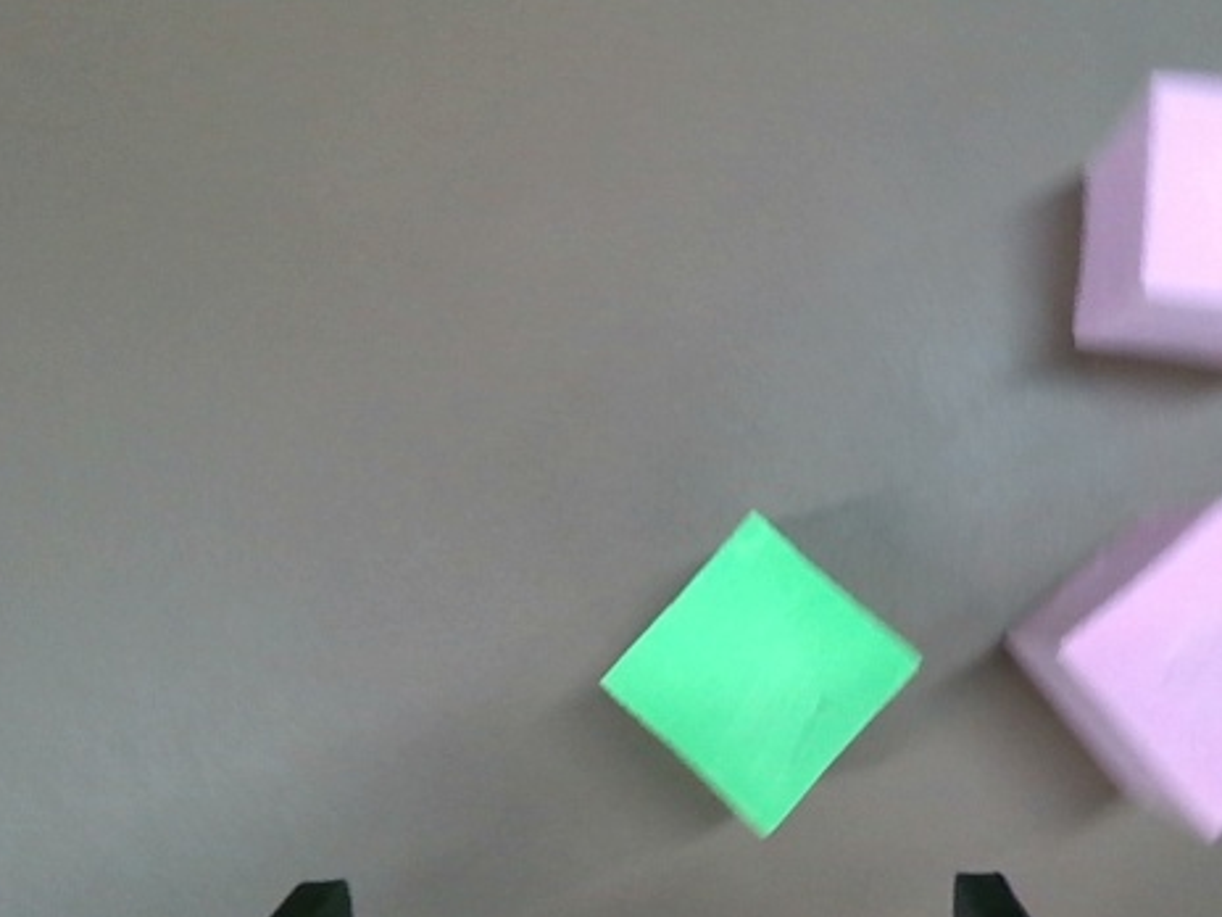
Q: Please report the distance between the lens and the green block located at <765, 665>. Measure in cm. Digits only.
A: 26.8
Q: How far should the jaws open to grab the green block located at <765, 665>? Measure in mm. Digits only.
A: 59
